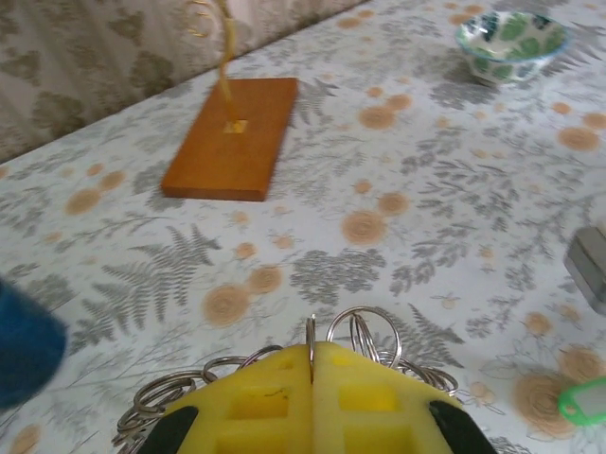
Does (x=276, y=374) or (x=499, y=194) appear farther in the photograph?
(x=499, y=194)

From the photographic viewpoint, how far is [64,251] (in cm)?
38.6

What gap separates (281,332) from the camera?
303 mm

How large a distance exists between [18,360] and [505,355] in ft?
1.176

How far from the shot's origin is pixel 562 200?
0.348m

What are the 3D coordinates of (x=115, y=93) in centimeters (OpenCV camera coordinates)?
(-28.0, -19.8, 53.9)

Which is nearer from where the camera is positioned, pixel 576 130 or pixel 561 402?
pixel 561 402

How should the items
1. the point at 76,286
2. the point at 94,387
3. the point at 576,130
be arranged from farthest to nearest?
the point at 576,130 > the point at 76,286 > the point at 94,387

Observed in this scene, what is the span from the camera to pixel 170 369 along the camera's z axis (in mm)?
295

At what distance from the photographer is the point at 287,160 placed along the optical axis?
430 millimetres

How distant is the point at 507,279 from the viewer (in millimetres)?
307

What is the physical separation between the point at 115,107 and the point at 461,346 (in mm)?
558

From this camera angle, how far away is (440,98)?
0.466 metres

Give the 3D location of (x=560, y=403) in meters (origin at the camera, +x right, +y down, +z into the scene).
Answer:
(0.171, 0.119, 0.246)

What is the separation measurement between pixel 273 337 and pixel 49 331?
0.598 ft

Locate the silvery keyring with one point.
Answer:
(365,329)

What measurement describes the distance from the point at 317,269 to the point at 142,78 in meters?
0.421

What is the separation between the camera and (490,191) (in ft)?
1.199
